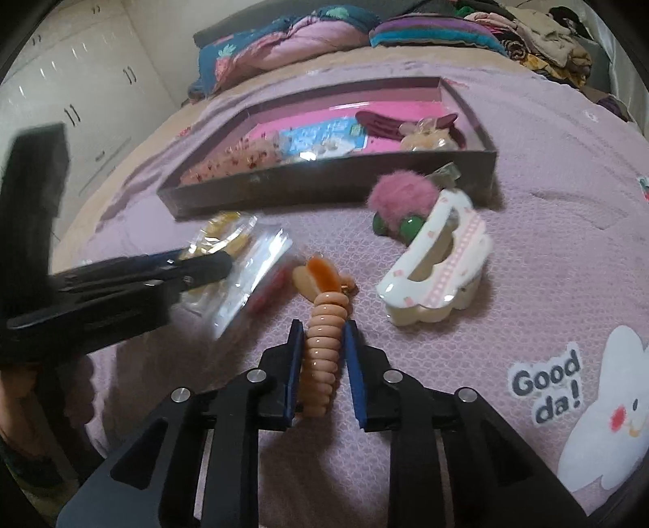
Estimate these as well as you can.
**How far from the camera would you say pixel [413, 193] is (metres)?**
0.123 m

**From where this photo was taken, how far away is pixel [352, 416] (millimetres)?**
96 mm

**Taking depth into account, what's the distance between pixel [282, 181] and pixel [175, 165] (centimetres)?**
30.6 cm

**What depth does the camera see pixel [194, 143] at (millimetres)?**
368 mm

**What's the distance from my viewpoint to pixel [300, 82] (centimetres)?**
45.2 cm

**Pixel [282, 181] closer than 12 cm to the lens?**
no

